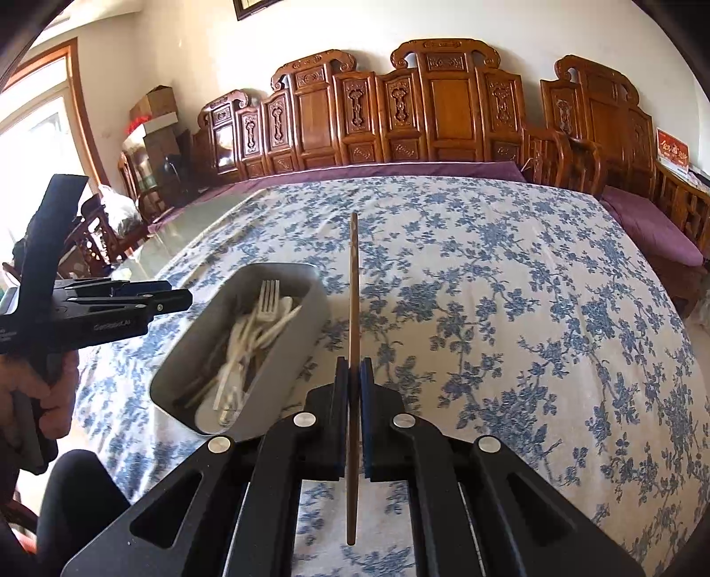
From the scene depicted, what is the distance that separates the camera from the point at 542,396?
18.6 cm

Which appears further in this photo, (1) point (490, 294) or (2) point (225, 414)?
(1) point (490, 294)

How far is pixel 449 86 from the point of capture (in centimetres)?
91.3

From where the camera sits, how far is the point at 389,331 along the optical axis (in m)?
0.279

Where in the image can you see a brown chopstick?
(354, 284)

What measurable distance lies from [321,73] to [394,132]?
0.536 meters

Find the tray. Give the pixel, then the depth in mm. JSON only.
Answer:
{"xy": [311, 320], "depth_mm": 270}

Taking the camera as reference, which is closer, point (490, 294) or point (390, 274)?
point (490, 294)

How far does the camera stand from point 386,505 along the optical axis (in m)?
0.154

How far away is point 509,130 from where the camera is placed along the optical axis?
0.908m

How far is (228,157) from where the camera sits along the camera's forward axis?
5.013 ft

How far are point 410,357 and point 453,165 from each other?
1.059m

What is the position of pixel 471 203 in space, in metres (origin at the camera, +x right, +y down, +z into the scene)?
(0.231, -0.186, 0.475)

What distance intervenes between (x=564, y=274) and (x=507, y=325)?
145mm

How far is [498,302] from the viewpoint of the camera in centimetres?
27.8

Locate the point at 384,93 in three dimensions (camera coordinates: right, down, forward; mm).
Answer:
(149, -995, 1041)

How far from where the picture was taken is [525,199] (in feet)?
1.536

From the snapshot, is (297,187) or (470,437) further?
(297,187)

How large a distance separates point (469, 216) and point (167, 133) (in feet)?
7.056
